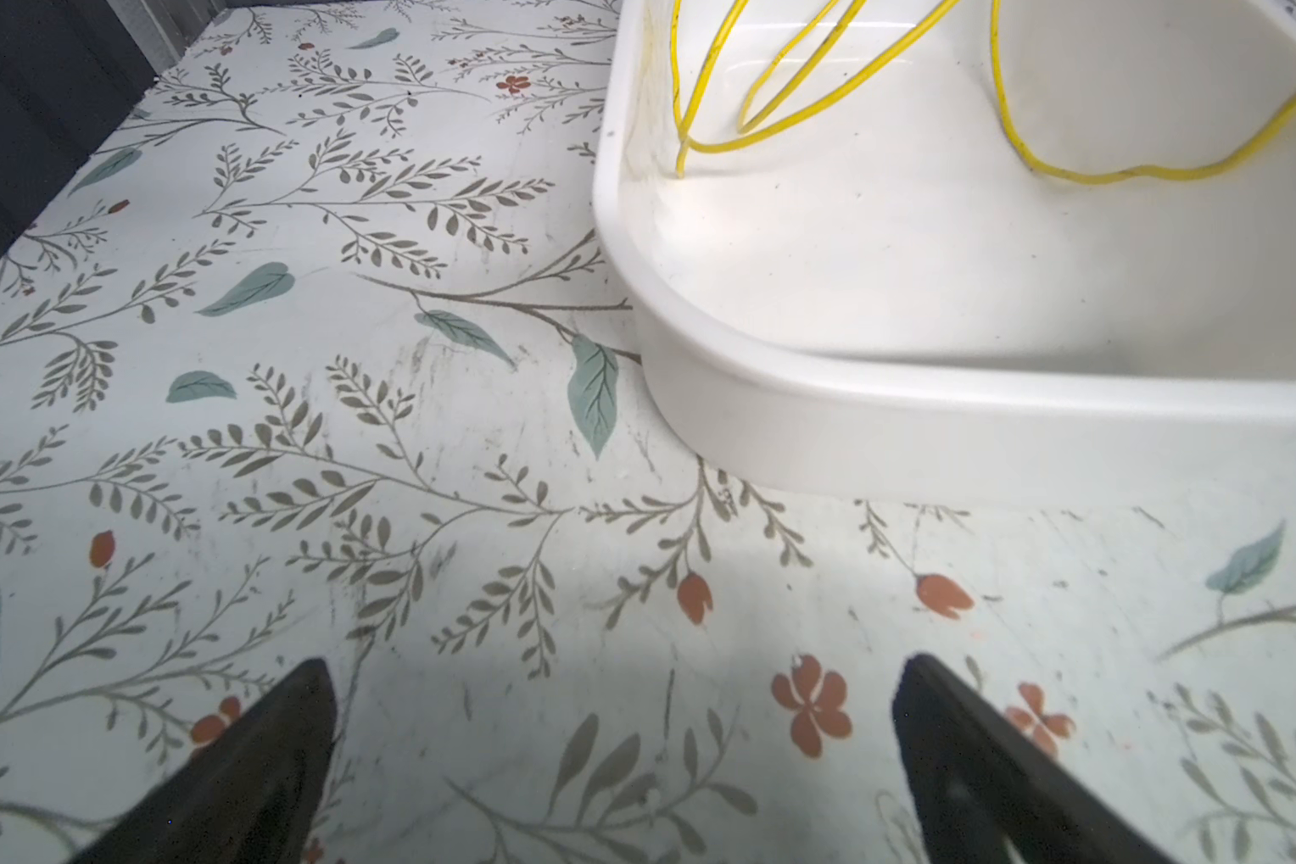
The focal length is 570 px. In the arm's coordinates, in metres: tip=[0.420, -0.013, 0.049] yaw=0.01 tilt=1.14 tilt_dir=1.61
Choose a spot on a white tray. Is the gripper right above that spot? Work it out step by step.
White tray: at (922, 322)
Spot straight below the gripper: (622, 730)
Offset right in the picture ≈ 0.093 m
Offset up in the picture ≈ 0.096 m
Picture right, in the arm's axes = (cos(yaw), sin(yaw)) = (cos(0.01), sin(0.01)) = (1.000, 0.010)
Picture up, in the arm's axes = (-sin(yaw), cos(yaw)) = (-0.010, 1.000)
Move = offset right · picture right + offset up · picture up = 0.093 · (1.000, 0.010) + 0.096 · (-0.010, 1.000) = (0.092, 0.097) m
Goal = tip + move = (0.420, -0.013) + (0.092, 0.097) = (0.512, 0.084) m
Length of the move = √(0.092² + 0.097²) = 0.134 m
Lined up (within 0.02 m)? 0.134 ≥ 0.02, so no
